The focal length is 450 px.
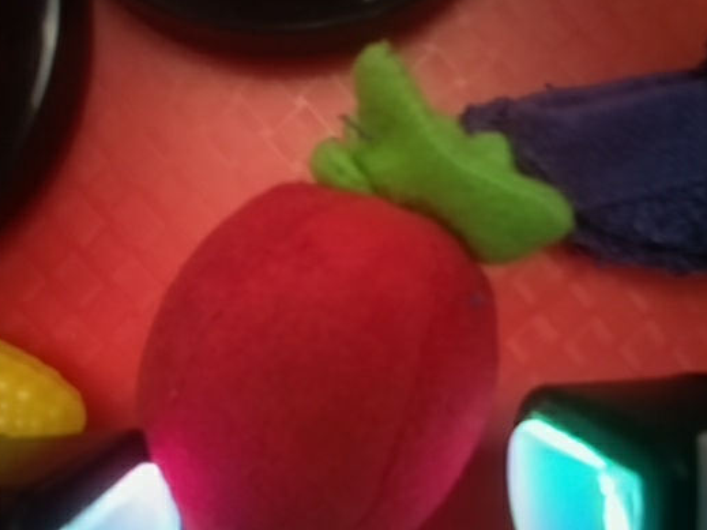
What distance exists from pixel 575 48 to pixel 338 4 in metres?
0.05

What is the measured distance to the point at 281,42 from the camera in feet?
0.26

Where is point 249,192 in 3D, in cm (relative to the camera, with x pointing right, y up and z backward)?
(-1.9, 1.3, -8.3)

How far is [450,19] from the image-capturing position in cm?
8.5

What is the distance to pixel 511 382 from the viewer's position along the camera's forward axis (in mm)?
82

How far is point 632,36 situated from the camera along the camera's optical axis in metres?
0.09

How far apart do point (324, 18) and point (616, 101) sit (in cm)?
4.9

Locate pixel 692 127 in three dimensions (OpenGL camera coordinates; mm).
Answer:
(53, 22, -68)

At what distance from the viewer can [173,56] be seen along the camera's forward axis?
0.08 metres

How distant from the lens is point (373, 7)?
7.7 centimetres

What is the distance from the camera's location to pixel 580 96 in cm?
6.9

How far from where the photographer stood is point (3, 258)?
0.261ft

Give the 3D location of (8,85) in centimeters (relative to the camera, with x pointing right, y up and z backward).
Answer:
(-5.6, 3.0, -7.0)

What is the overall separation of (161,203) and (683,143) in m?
0.09

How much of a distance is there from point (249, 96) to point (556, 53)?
2.32 inches

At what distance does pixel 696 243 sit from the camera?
70mm

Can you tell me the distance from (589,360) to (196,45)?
0.09 meters

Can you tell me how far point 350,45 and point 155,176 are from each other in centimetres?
4.3
